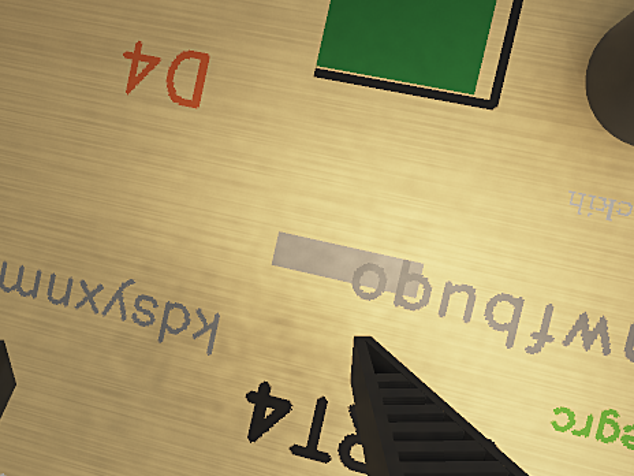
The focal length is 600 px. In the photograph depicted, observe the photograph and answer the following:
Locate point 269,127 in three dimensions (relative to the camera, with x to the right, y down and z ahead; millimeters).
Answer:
(-16, -36, 197)

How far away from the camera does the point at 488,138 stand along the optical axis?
0.194 metres

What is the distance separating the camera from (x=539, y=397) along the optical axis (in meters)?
0.193

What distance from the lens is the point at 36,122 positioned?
20.0 centimetres

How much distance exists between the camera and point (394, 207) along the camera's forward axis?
0.640 feet

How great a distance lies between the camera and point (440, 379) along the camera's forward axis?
0.637 ft

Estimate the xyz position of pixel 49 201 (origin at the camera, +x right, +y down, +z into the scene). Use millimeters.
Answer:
(-93, -13, 199)

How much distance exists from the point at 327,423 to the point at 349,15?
0.434ft

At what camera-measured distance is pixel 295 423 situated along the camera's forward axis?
7.70 inches

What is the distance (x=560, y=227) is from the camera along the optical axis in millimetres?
193

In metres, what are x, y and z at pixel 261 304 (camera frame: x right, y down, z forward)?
(-0.019, 0.022, 0.196)

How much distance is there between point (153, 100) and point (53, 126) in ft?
0.120

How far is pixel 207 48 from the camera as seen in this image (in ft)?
0.649

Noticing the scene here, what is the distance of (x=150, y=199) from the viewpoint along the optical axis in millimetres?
198
